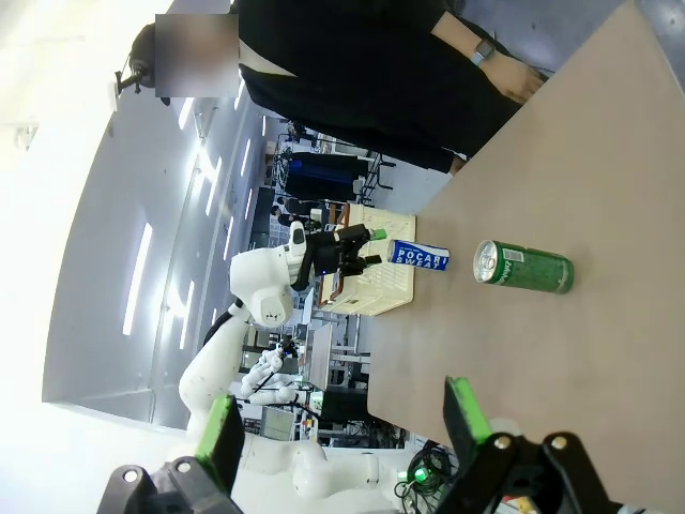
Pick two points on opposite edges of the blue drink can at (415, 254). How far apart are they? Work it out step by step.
Real size ≈ 13.7 cm
Edge pixels: (389, 250), (448, 261)
Size in pixels = √((448 − 389)² + (261 − 250)²) = 60 px
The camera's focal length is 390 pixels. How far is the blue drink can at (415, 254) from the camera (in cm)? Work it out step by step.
Depth = focal length × real size / size in pixels = 390 × 13.7 / 60 = 89.0 cm
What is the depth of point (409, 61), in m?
0.72
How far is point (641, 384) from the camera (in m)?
0.31
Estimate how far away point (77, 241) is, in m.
2.11
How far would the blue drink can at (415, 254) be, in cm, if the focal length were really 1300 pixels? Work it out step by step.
Depth = focal length × real size / size in pixels = 1300 × 13.7 / 60 = 296.8 cm
